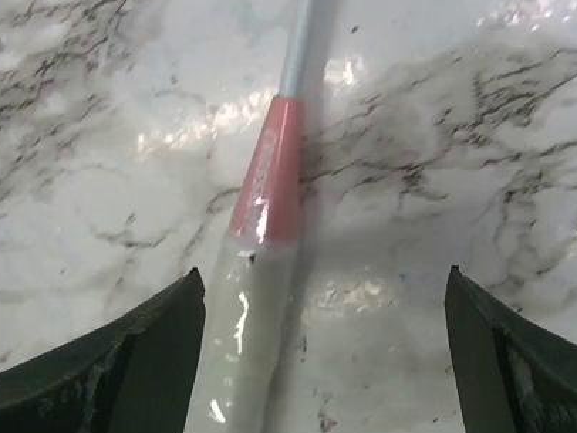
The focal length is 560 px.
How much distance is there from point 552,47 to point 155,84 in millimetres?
128

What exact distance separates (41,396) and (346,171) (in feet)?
0.397

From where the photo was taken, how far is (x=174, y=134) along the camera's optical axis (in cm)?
19.8

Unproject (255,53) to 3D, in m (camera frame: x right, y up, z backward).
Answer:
(-0.010, 0.053, -0.181)

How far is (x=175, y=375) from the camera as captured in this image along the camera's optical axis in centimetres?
12.6

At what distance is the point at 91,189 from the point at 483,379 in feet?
0.524

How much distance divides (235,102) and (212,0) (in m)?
0.033

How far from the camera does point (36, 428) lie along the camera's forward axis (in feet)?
0.237

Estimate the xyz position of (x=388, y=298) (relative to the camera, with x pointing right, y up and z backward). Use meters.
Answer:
(0.034, -0.028, -0.185)

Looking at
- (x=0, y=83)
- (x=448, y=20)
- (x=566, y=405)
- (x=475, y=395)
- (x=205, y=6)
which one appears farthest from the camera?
(x=0, y=83)

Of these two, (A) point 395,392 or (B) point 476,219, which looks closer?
(B) point 476,219

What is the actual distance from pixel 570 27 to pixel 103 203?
16.8cm

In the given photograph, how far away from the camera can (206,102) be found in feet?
0.627

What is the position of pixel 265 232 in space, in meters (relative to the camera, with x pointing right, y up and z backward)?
(-0.007, -0.005, -0.173)

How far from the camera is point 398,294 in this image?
7.20 inches

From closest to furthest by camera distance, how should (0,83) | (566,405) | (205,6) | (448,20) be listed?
(566,405), (448,20), (205,6), (0,83)

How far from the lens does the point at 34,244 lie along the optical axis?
228 mm

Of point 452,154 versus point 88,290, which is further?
point 88,290

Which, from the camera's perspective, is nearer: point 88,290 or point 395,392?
point 395,392

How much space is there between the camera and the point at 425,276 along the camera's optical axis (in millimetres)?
179

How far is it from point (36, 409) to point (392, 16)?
0.457 ft

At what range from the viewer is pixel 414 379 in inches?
7.39

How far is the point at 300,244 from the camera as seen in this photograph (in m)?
0.190
